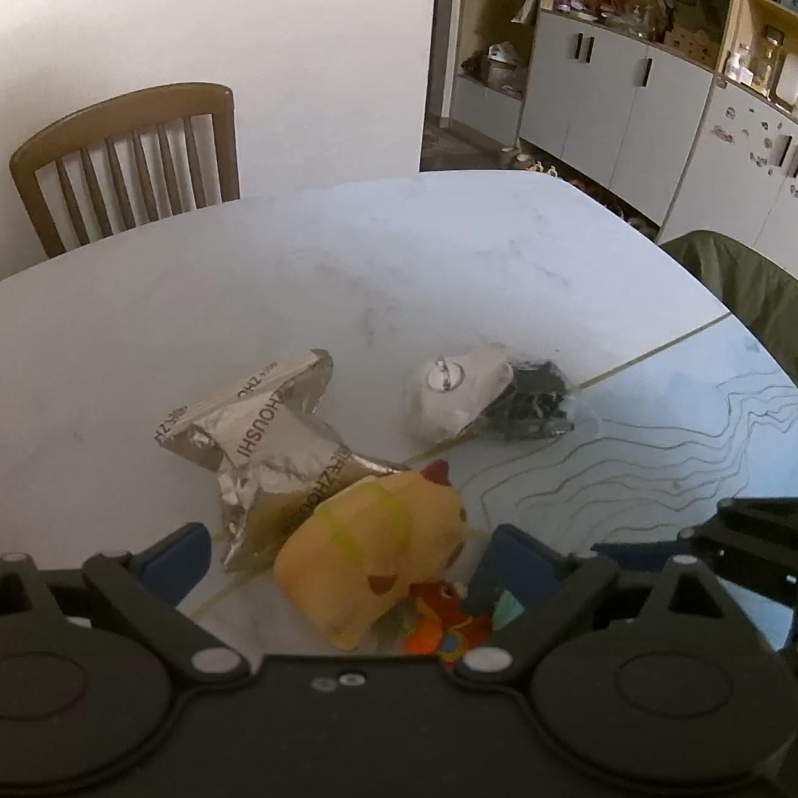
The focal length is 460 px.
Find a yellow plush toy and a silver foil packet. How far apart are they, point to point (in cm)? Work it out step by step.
Yellow plush toy: pixel (389, 533), depth ≈ 15.3 cm
Silver foil packet: pixel (279, 461), depth ≈ 18.0 cm
Difference in the image plane ≈ 4.7 cm
Depth difference = 18.0 - 15.3 = 2.7 cm
Total distance = √(difference in the image plane² + depth difference²) = √(4.7² + 2.7²) = 5.4 cm
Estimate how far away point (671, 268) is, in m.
0.356
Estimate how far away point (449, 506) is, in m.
0.164
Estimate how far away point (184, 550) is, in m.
0.121
